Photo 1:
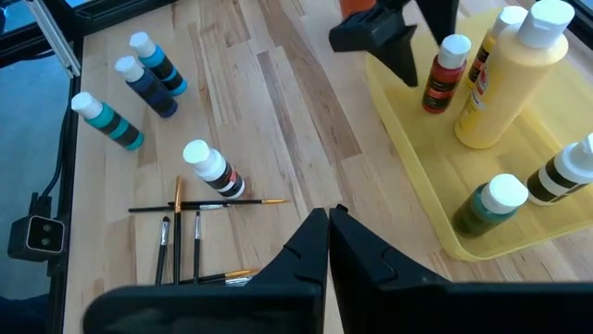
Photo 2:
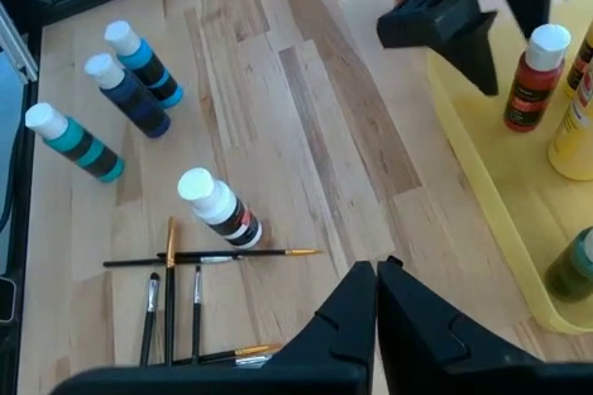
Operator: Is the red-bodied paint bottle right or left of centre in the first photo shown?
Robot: Right.
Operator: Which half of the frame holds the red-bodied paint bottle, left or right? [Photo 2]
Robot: Right.
